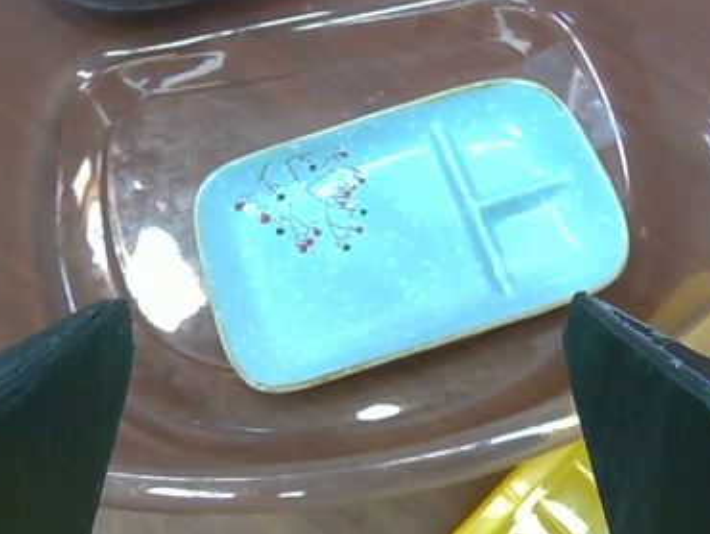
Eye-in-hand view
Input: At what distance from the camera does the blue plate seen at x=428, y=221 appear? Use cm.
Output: The z-distance from the camera to the blue plate seen at x=428, y=221 is 42 centimetres.
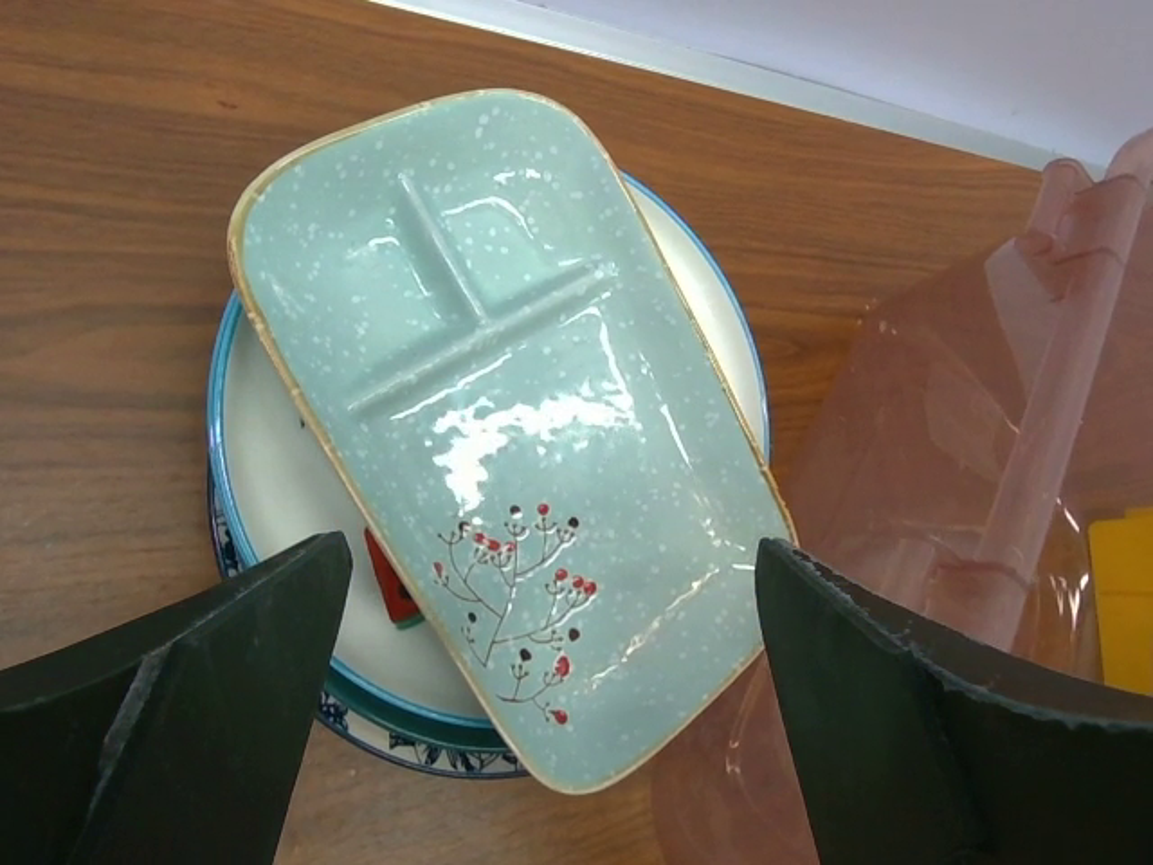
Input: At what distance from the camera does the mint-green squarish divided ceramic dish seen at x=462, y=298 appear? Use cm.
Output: The z-distance from the camera to the mint-green squarish divided ceramic dish seen at x=462, y=298 is 23 centimetres.
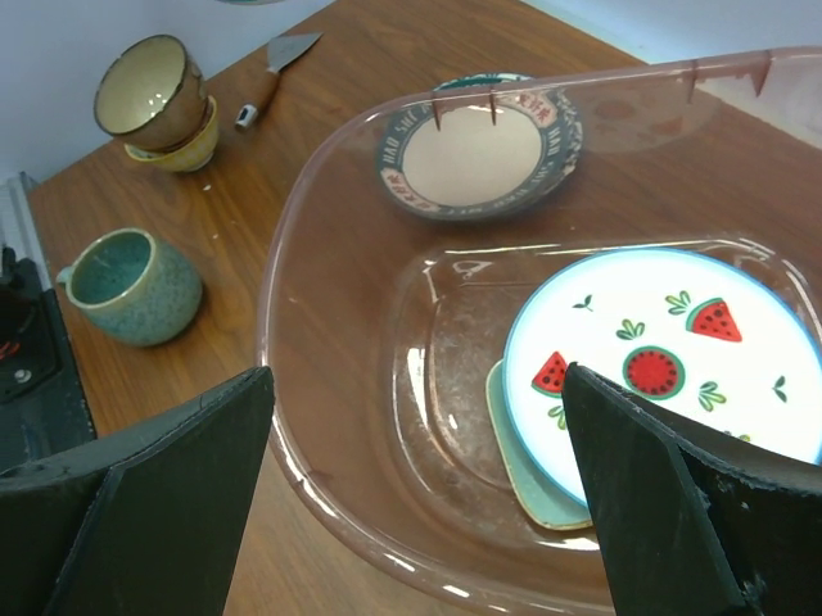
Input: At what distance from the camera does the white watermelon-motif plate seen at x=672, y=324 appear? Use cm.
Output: The z-distance from the camera to the white watermelon-motif plate seen at x=672, y=324 is 37 centimetres.
